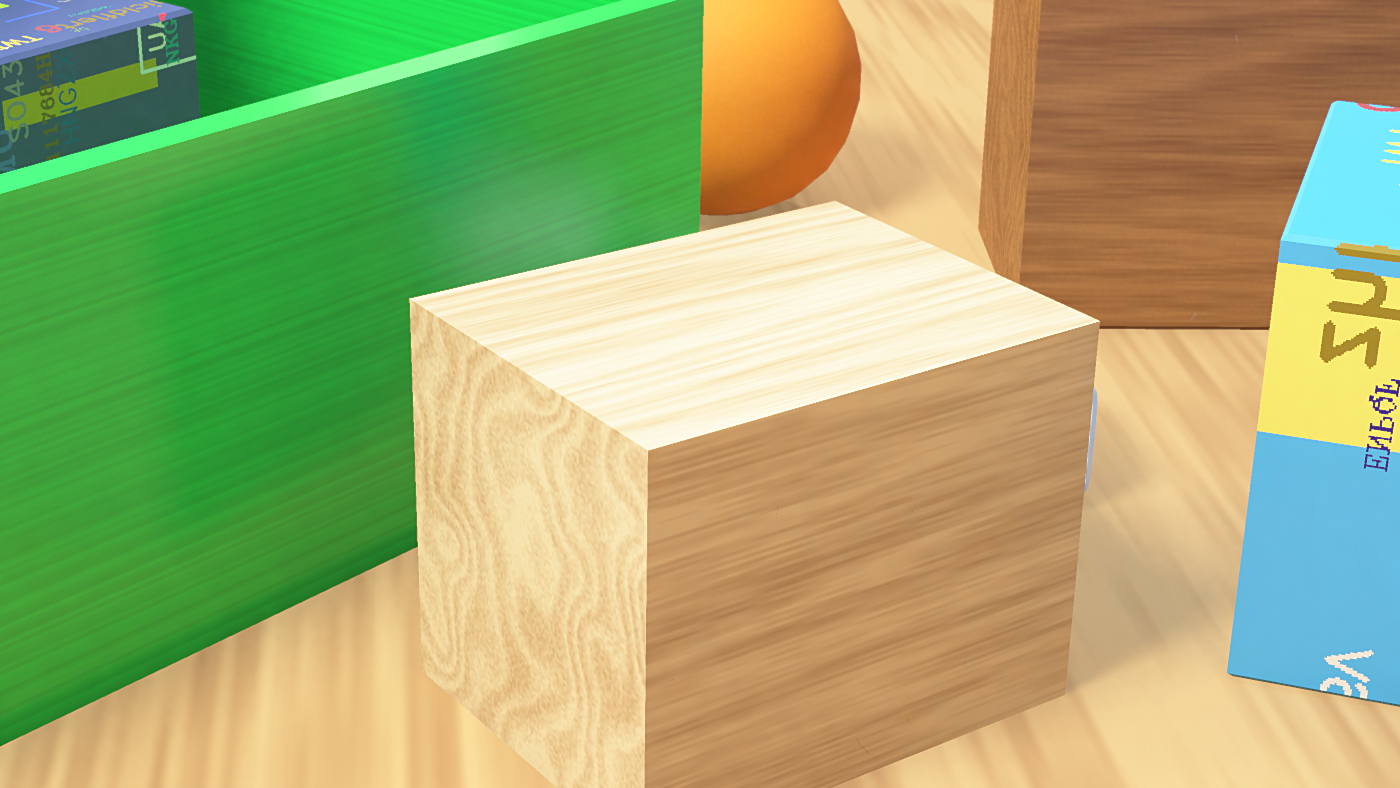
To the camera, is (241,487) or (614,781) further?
(241,487)

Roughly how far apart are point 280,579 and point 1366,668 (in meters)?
0.155

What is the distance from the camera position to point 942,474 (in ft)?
0.995

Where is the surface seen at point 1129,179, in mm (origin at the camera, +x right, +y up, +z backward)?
(80, 40, -443)

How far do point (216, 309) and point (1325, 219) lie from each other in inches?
5.87

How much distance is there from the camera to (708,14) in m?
0.478

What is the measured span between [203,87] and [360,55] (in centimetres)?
4.9

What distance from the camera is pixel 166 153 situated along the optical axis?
31.1cm

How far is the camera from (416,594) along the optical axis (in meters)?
0.357

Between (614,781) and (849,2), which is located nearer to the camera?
(614,781)

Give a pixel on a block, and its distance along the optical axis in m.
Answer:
(748, 502), 0.285 m

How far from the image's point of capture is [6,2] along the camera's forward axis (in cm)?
39.2

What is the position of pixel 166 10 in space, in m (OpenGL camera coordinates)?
(-0.087, 0.062, -0.390)

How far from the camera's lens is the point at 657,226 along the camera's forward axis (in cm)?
39.5

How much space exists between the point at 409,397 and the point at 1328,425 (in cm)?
13.4

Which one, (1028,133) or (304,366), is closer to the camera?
(304,366)

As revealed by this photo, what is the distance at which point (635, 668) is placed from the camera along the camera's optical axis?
0.287m

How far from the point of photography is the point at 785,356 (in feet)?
0.979
